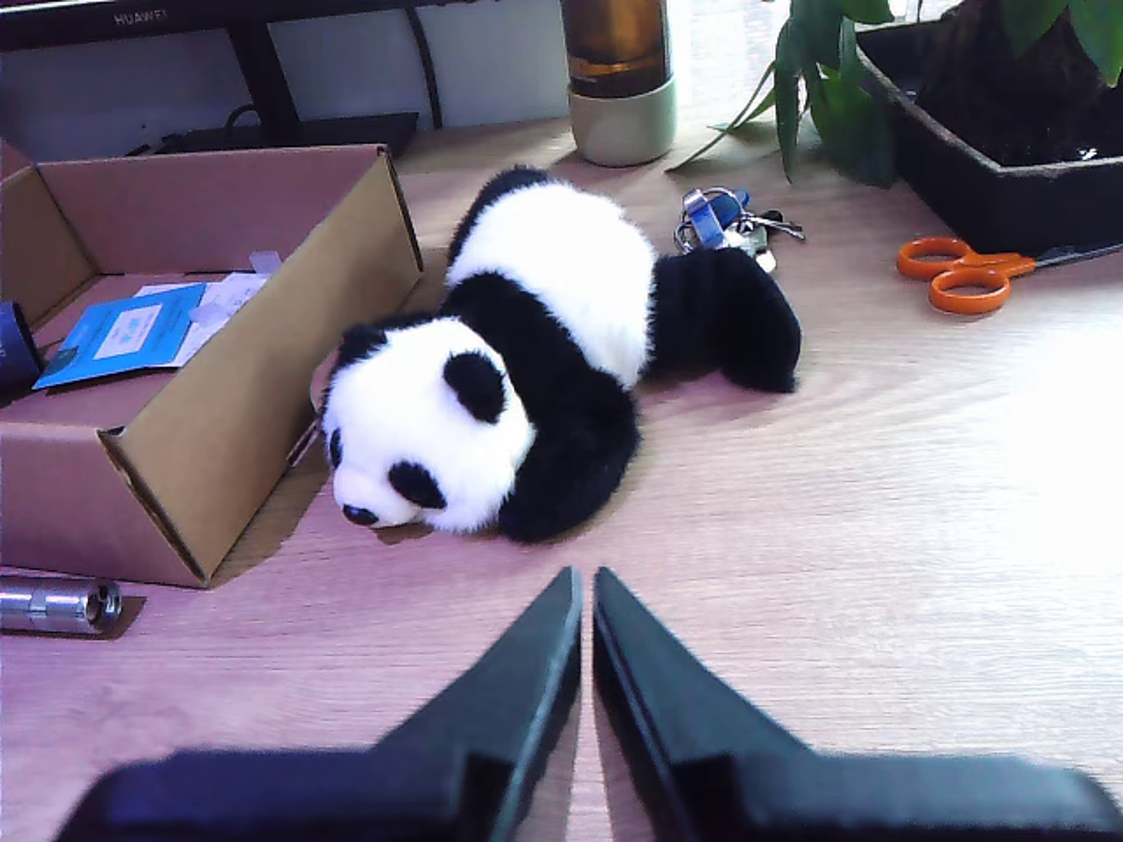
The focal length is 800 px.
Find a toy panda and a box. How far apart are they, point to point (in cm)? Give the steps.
Toy panda: at (527, 369), depth: about 26.8 cm
Box: at (228, 421), depth: about 26.9 cm
Difference in the image plane: about 10.2 cm
Depth difference = 26.9 - 26.8 = 0.1 cm
Straight-line distance = sqrt(difference in the image plane^2 + depth difference^2) = sqrt(10.2^2 + 0.1^2) = 10.2 cm
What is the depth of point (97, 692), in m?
0.239
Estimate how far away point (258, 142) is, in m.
0.558
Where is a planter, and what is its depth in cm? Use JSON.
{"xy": [1001, 141], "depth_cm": 38.7}
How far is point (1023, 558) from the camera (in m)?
0.235
